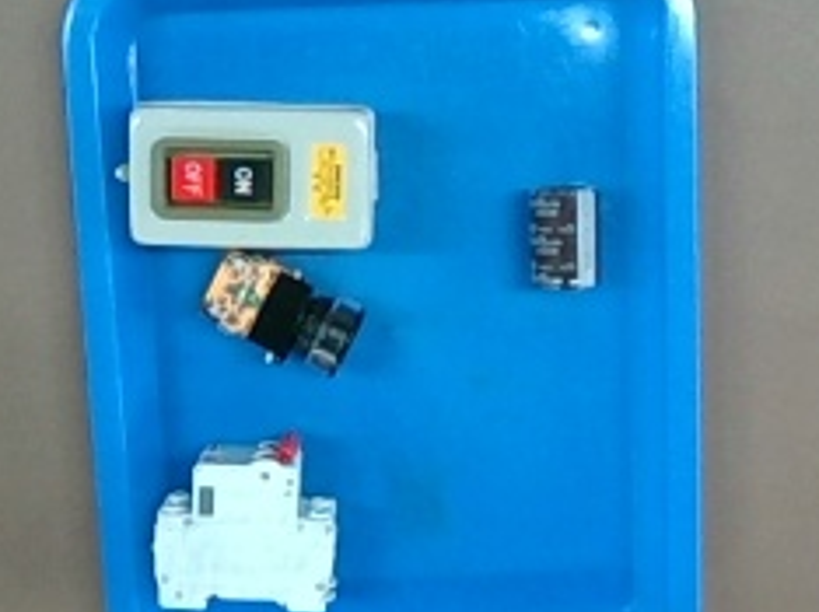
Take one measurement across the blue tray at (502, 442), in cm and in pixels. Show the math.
Real span ≈ 26.4 cm
Opposite edges: (85, 332), (697, 307)
Span in the image = √((697 - 85)² + (332 - 307)²) = 613 px
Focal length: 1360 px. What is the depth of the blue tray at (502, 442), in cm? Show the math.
Depth = focal length · real span / span in the image = 1360 · 26.4 / 613 = 58.6 cm
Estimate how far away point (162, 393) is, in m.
0.618
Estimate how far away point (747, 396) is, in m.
0.621
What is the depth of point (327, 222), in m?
0.556
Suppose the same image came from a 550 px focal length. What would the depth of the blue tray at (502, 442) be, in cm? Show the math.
Depth = focal length · real span / span in the image = 550 · 26.4 / 613 = 23.7 cm
